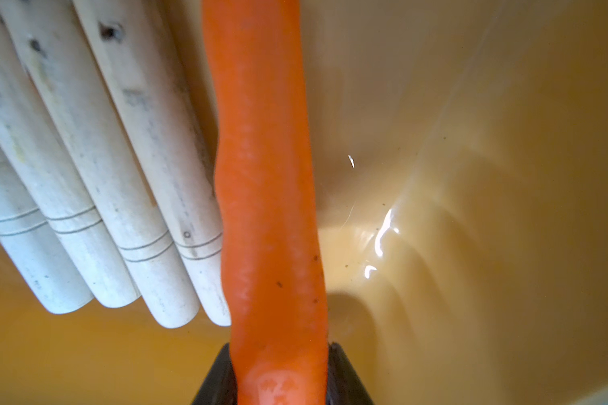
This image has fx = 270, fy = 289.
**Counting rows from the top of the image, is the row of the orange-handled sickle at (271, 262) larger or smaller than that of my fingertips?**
The row number is smaller for the orange-handled sickle at (271, 262).

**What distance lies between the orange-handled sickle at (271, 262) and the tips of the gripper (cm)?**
It's 4.3 centimetres.

